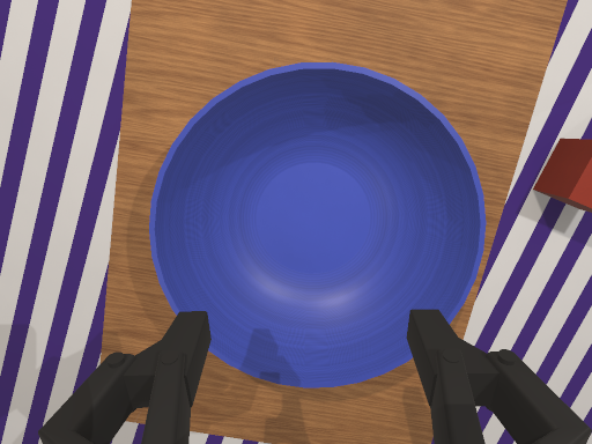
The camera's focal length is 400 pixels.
> Depth to the cube @ [569, 174], please.
In camera coordinates, the cube @ [569, 174] has a depth of 9.5 inches.
> In the actual world, the surface at [219, 238] is how far from the cube @ [569, 174]?
A straight line from the surface at [219, 238] to the cube @ [569, 174] would be 8.6 inches long.
> What's the camera depth reading for the bowl @ [317, 222]?
The bowl @ [317, 222] is at a depth of 10.6 inches.
> Does the surface at [97, 261] lie farther from the camera than the surface at [458, 138]? Reply YES or NO.
YES.
> Say the depth of the surface at [387, 187].
Measured from the camera, the surface at [387, 187] is 10.2 inches away.
> i need the depth for the surface at [219, 238]
The picture puts the surface at [219, 238] at a depth of 10.2 inches.
